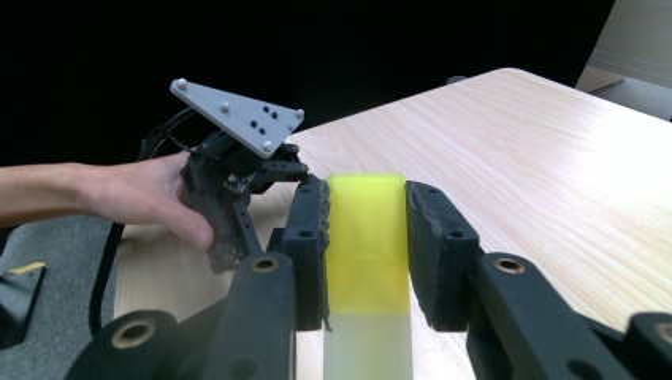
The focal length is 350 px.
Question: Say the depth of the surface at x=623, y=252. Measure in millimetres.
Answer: Approximately 267 millimetres.

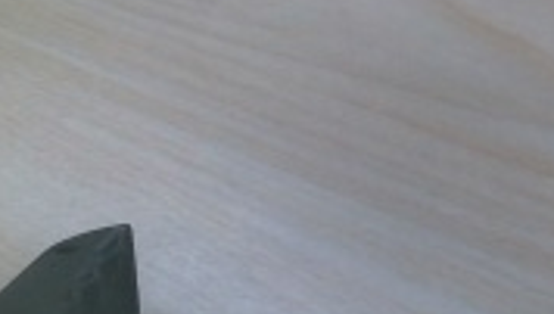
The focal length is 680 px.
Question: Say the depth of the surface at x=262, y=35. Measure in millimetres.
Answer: Approximately 139 millimetres.

